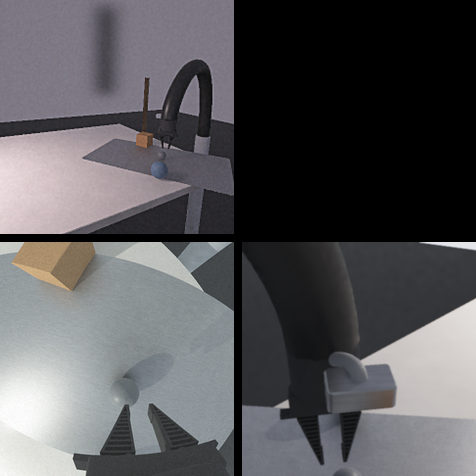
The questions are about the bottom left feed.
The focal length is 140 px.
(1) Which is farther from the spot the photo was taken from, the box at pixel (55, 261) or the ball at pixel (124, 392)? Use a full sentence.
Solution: Measured from the camera, the farther of the box at pixel (55, 261) and the ball at pixel (124, 392) is the ball.
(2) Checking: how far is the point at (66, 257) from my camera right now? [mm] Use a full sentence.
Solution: The point at (66, 257) appears at a camera distance of 108 mm.
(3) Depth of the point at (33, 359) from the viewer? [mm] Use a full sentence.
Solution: The depth at the point at (33, 359) is 188 mm.
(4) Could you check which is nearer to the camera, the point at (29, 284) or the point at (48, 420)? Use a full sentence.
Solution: The point at (29, 284) and the point at (48, 420) differ in depth, and the closer of them is the point at (29, 284).
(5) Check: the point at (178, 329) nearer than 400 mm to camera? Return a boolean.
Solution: True
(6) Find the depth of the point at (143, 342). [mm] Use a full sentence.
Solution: The depth at the point at (143, 342) is 181 mm.
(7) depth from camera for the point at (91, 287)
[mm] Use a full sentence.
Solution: The range from the camera to the point at (91, 287) is 168 mm.
